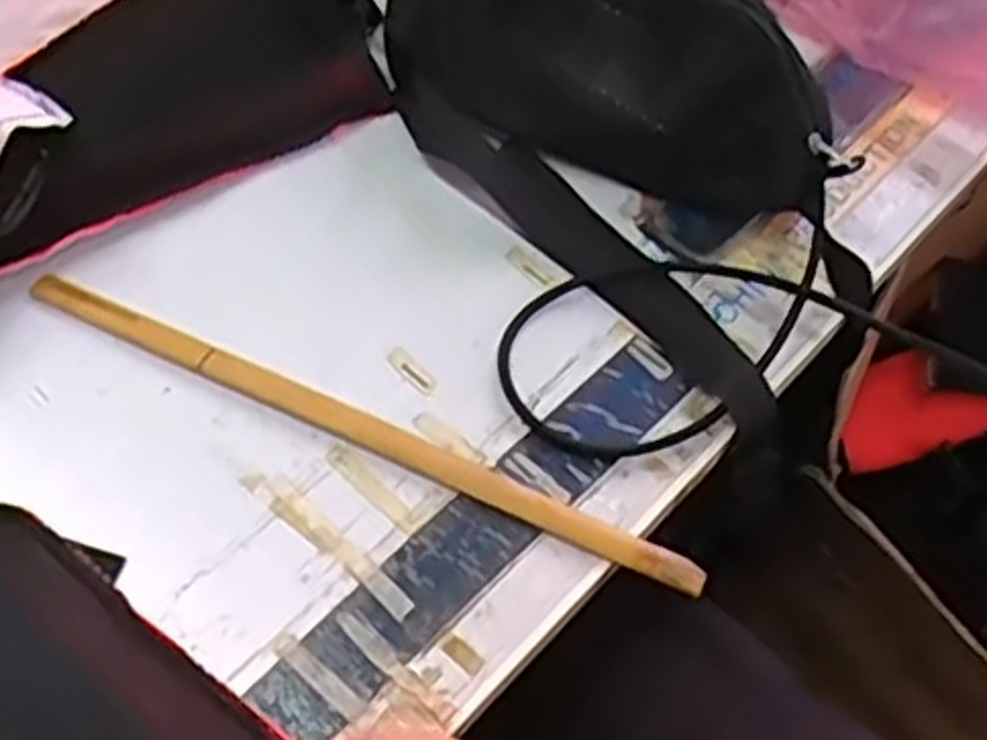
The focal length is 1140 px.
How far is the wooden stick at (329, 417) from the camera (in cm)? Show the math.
Edges: (36, 281), (702, 583)
True size ≈ 32.5 cm
Size in the image = √((702 - 36)² + (583 - 281)²) = 731 px
Depth = focal length · true size / size in the image = 1140 · 32.5 / 731 = 50.7 cm
